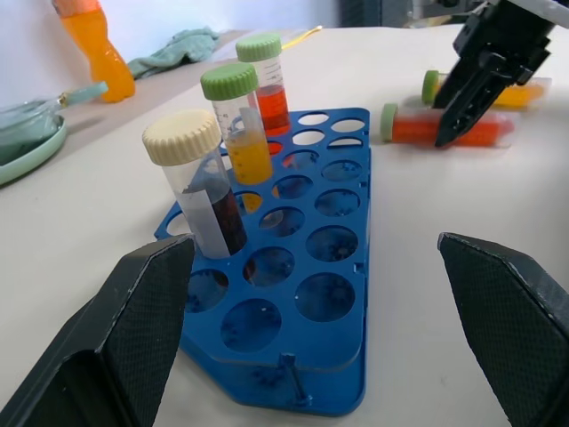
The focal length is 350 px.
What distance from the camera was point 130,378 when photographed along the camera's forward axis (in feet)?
0.21

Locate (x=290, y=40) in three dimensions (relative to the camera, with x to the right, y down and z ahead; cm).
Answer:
(1.4, -35.6, 70.9)

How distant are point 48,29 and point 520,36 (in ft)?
2.17

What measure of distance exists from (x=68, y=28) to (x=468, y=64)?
56.2 cm

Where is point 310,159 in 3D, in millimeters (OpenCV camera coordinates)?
(20, -42, 263)

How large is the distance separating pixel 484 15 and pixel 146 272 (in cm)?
31.9

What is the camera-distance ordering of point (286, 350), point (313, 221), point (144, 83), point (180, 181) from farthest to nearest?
point (144, 83), point (313, 221), point (180, 181), point (286, 350)

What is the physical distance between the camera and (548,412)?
6.2 centimetres

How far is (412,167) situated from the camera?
0.30m

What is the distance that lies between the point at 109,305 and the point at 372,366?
0.15m

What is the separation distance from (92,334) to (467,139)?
32.7 cm

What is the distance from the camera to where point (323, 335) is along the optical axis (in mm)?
141

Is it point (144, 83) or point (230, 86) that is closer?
point (230, 86)

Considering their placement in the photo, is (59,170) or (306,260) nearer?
(306,260)

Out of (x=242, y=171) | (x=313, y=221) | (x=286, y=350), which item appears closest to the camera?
(x=286, y=350)

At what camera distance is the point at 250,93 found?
0.21 m

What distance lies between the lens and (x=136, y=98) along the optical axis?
1.949ft

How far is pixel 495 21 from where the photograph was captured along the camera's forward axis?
26.2 centimetres

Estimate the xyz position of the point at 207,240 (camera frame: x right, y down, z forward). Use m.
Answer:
(-0.039, 0.013, 0.182)

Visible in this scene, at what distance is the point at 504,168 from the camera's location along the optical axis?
0.28 meters

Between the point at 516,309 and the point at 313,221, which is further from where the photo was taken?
the point at 313,221

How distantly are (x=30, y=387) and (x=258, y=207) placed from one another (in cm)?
17.5

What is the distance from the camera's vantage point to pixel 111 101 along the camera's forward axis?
59.7 centimetres
